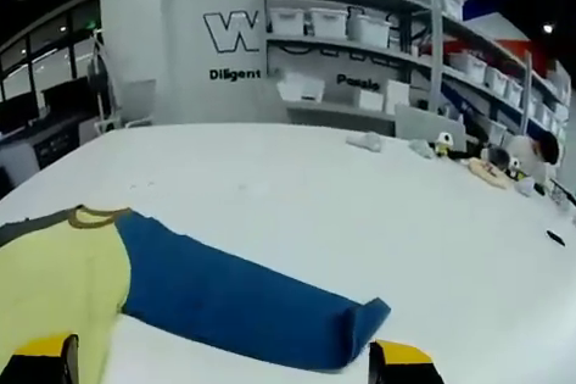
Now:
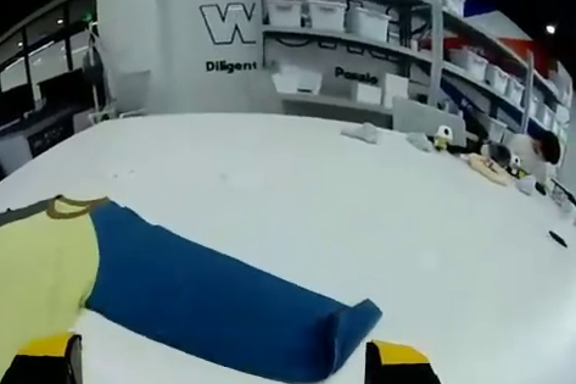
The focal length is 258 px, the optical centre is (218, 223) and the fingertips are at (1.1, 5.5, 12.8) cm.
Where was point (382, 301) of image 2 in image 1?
[391, 299]
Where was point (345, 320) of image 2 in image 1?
[360, 316]
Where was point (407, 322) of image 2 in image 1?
[413, 319]
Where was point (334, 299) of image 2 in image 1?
[347, 298]
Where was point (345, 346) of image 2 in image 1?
[360, 338]
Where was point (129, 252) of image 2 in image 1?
[159, 261]
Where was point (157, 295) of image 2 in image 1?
[191, 299]
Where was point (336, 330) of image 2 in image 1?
[353, 324]
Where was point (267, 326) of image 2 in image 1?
[290, 322]
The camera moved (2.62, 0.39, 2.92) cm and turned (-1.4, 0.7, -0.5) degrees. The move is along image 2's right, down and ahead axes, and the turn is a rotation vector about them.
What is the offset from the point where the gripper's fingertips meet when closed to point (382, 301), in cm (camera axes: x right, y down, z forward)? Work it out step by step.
In image 1: (391, 299)
Lens distortion: too large to triangulate
Depth ≈ 22.2 cm
Right of the camera ≈ 17.2 cm
Down from the camera ≈ 8.2 cm
From the fingertips = (right, down, depth) - fingertips = (17.2, 8.2, 22.2) - (1.1, 5.5, 12.8) = (16.1, 2.7, 9.4) cm
Between the fingers? no
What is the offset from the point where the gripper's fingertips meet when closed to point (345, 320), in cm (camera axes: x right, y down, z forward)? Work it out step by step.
In image 1: (360, 316)
Lens distortion: too large to triangulate
Depth ≈ 18.4 cm
Right of the camera ≈ 10.5 cm
Down from the camera ≈ 8.0 cm
From the fingertips = (right, down, depth) - fingertips = (10.5, 8.0, 18.4) - (1.1, 5.5, 12.8) = (9.4, 2.5, 5.6) cm
Between the fingers? no
